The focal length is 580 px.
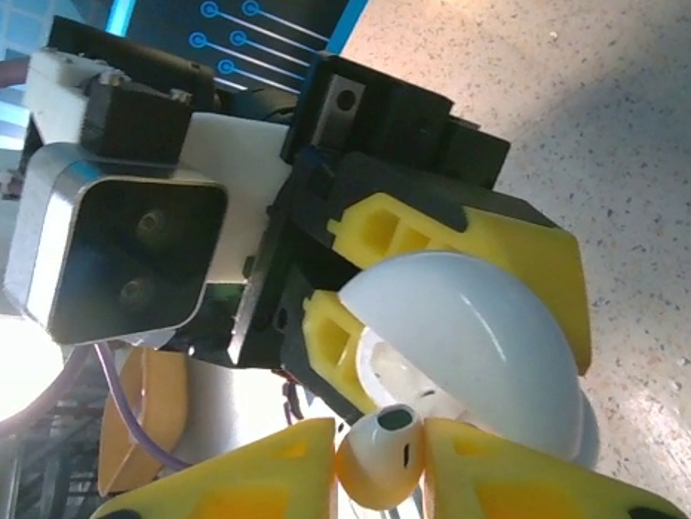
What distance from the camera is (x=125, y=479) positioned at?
2.706 ft

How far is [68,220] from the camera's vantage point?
0.121 m

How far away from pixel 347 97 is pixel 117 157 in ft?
0.217

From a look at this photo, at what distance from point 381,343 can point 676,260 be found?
20.4 centimetres

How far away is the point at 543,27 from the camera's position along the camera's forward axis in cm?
35.6

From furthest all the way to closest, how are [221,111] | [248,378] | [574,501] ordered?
1. [248,378]
2. [221,111]
3. [574,501]

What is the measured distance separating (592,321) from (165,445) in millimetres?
651

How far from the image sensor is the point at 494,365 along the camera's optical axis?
0.283 ft

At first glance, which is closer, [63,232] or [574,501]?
[574,501]

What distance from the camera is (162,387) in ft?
2.575

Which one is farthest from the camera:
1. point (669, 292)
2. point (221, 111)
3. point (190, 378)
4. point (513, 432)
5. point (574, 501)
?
point (190, 378)

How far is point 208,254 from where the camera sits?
153 millimetres

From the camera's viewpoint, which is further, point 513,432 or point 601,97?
point 601,97

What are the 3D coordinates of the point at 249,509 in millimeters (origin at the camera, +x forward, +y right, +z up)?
(74, -12, -31)

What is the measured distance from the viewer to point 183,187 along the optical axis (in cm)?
13.7

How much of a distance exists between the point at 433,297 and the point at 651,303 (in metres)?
0.218

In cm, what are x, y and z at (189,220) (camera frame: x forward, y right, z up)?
(14.3, -3.8, 1.0)

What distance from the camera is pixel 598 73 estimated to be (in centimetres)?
31.4

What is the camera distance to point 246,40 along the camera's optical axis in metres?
0.641

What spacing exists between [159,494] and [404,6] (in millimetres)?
513

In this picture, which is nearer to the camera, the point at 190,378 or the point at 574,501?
the point at 574,501

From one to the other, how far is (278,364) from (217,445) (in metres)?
0.575

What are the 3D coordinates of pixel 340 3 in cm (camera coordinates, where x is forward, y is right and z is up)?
(63.9, -0.6, 28.7)
